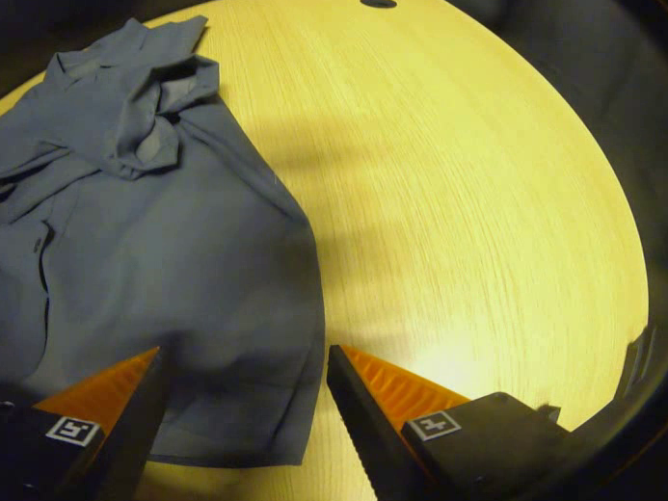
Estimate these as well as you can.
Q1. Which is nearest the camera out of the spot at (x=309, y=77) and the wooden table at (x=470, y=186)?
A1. The wooden table at (x=470, y=186).

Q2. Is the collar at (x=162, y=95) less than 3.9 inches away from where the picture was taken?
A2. No.

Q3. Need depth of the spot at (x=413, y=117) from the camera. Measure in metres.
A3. About 0.234 metres.

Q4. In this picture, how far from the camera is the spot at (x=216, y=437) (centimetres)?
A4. About 15.0 centimetres.

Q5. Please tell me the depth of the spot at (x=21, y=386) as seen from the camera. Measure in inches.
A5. About 5.6 inches.

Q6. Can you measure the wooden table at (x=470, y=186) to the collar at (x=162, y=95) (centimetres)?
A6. About 27.4 centimetres.

